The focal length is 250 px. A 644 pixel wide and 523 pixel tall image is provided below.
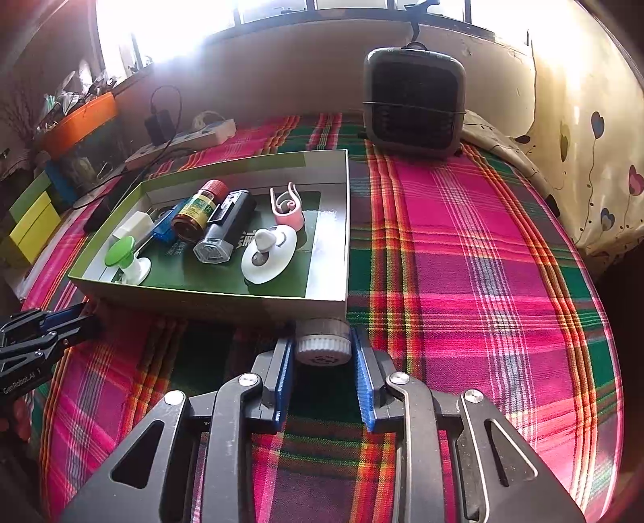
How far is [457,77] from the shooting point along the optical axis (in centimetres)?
16.9

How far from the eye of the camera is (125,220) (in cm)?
20.9

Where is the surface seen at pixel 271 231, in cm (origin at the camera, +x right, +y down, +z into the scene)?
(-3.1, -2.5, 15.3)

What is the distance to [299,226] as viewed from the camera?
181 mm

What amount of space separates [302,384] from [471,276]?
12.8 centimetres

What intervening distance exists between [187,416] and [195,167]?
23.2cm

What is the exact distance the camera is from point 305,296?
5.82 inches

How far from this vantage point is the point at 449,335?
0.122 m

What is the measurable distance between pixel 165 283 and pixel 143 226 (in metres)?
0.083

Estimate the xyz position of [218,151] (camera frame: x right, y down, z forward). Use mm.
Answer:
(-158, -182, 328)

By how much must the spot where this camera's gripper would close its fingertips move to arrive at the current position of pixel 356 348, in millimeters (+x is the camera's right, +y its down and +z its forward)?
(14, -2, -25)

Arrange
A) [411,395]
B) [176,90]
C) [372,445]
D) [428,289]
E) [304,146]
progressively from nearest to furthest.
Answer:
[411,395]
[372,445]
[428,289]
[304,146]
[176,90]

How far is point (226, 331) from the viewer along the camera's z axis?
0.138 meters

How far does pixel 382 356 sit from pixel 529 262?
0.518 feet

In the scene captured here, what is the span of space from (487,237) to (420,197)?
71 mm

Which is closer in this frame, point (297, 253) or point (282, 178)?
point (297, 253)

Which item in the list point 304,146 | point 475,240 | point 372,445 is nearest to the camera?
point 372,445

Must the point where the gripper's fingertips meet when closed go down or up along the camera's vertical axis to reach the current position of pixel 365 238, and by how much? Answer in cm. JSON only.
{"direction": "up", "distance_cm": 5.9}

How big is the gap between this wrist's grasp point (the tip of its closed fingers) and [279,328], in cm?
2.4

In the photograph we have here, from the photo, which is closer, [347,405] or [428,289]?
[347,405]

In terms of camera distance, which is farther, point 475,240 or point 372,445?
point 475,240

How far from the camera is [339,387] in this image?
11.3 centimetres

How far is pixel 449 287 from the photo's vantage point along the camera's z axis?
14.3 cm

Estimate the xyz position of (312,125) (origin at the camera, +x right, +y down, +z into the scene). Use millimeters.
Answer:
(-13, -237, 358)

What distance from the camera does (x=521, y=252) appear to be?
0.154m

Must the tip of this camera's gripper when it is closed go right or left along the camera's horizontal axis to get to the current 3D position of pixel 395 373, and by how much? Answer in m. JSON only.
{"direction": "right", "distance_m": 0.026}

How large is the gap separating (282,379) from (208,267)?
121mm
